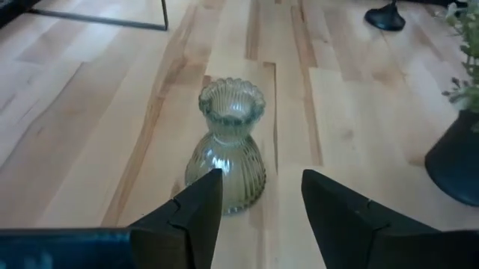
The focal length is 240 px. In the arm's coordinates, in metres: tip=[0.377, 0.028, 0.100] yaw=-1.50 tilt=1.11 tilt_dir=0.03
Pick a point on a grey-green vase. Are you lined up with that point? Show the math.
Grey-green vase: pixel (230, 158)
Going straight down, the gripper lands at: (244, 253)
Gap right in the image ≈ -0.015 m
Gap up in the image ≈ 0.046 m
Image right, in the arm's axes = (cos(yaw), sin(yaw)) = (cos(-1.50), sin(-1.50)) = (0.071, -0.997)
Image up, in the arm's axes = (-sin(yaw), cos(yaw)) = (0.997, 0.071)
Move = gap right × image right + gap up × image up = -0.015 × (0.071, -0.997) + 0.046 × (0.997, 0.071) = (0.045, 0.018) m
Goal = tip + move = (0.377, 0.028) + (0.045, 0.018) = (0.422, 0.046) m
Length of the move = √(0.045² + 0.018²) = 0.048 m
Lined up (within 0.02 m)? 0.048 ≥ 0.02, so no
